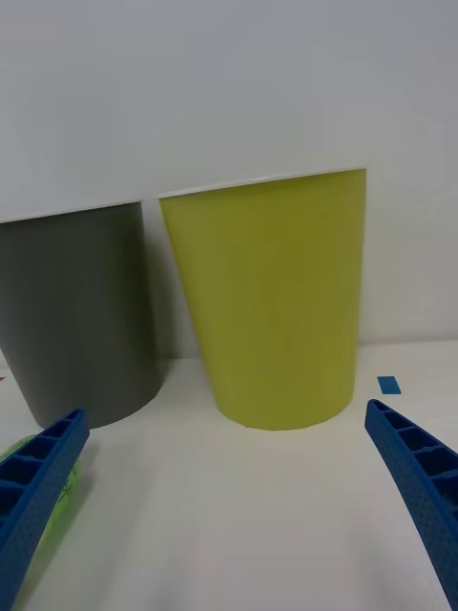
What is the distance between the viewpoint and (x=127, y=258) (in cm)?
38.5

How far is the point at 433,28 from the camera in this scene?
14.66 inches

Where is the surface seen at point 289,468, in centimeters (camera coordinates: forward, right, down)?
(31.1, 5.2, 13.5)

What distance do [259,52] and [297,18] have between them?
48mm

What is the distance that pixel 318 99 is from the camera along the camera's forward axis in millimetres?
409

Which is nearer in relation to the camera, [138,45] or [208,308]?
[208,308]

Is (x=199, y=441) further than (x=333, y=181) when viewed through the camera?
Yes

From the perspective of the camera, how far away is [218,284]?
12.49 inches

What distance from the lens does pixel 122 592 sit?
0.756 ft

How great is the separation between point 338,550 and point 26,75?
0.578 meters

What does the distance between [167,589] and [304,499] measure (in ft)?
0.366

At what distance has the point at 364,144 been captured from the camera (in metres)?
0.418

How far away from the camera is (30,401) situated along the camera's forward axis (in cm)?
40.8

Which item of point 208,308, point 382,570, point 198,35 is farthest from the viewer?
point 198,35

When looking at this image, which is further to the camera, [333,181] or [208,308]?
[208,308]

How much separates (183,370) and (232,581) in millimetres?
301

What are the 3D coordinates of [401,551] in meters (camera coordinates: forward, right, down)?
(0.231, 0.108, 0.153)

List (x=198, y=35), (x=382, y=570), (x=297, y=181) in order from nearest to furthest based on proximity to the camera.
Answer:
(x=382, y=570)
(x=297, y=181)
(x=198, y=35)

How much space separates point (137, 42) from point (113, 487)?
46.6 centimetres

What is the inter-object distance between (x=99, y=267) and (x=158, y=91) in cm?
22.8

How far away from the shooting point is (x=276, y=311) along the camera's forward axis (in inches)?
12.33

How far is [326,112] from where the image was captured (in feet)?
1.350

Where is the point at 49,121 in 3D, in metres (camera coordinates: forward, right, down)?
(0.462, -0.223, -0.230)
